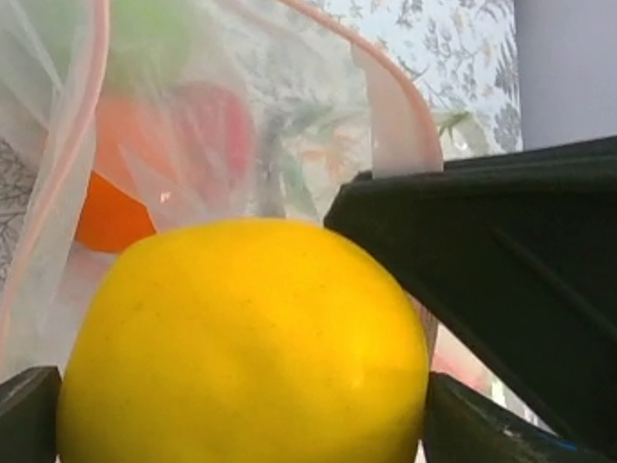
1. Does the spot at pixel [232, 451] appear deeper in the image than the spot at pixel [408, 317]?
A: Yes
B: No
B
2. How far into the scene is the spot at pixel [359, 411], counting from the camera?
A: 23.6 cm
B: 5.9 cm
C: 47.0 cm
D: 11.8 cm
D
3. How far does the camera sit from the spot at pixel [498, 427]?
A: 5.0 cm
B: 22.9 cm
C: 10.7 cm
C
